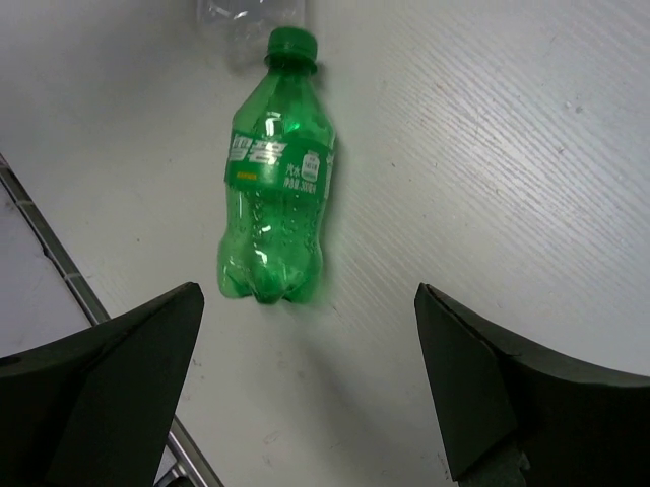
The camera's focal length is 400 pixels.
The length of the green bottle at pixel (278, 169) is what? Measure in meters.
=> 0.16
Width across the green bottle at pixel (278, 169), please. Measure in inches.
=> 2
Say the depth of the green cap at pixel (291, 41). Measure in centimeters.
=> 22
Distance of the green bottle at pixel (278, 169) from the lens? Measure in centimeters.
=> 21
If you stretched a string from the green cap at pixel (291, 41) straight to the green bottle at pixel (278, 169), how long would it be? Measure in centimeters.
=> 8
